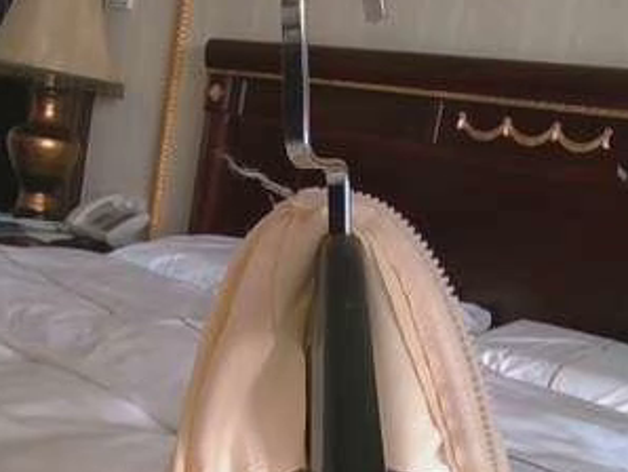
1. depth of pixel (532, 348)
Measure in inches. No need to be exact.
Roughly 55 in.
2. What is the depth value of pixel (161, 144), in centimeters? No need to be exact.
Roughly 255 cm.
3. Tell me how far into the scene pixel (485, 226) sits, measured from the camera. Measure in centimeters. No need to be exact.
Roughly 186 cm.
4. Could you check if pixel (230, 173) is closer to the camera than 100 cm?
No.
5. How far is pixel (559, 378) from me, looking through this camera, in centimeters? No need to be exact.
Roughly 127 cm.
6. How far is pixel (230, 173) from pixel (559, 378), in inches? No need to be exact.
Roughly 50 in.
